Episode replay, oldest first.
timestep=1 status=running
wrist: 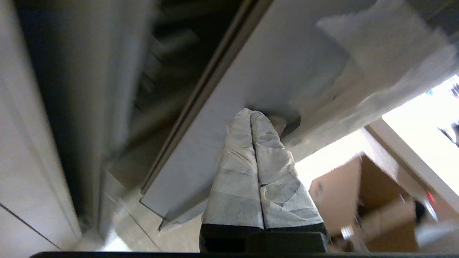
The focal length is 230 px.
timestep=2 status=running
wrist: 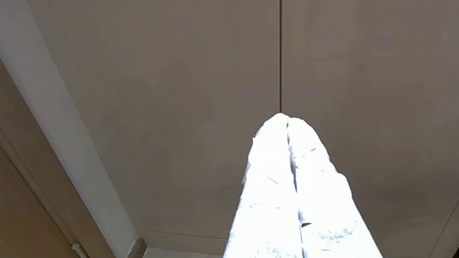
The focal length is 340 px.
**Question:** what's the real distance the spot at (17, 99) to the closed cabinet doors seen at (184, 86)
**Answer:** 12.5 in.

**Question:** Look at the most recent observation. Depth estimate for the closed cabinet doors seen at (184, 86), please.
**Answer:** 30.3 in.

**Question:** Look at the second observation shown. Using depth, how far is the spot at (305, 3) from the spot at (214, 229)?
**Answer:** 30.6 in.

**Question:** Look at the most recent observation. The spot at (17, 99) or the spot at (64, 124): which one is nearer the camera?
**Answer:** The spot at (17, 99).

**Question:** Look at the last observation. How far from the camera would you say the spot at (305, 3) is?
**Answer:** 23.8 in.

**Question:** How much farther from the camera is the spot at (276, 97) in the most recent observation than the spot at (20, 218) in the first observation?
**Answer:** 16.3 in.

